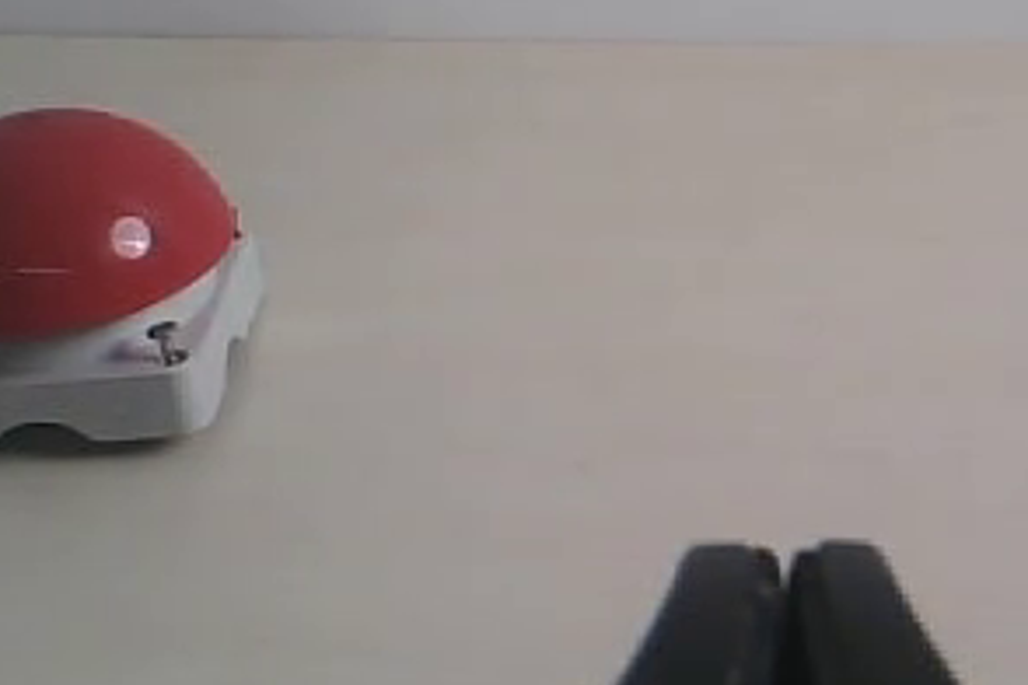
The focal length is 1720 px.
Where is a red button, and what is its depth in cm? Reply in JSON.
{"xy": [54, 221], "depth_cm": 45.8}
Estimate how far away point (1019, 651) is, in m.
0.41
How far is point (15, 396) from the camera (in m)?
0.46
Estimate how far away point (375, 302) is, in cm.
54.0
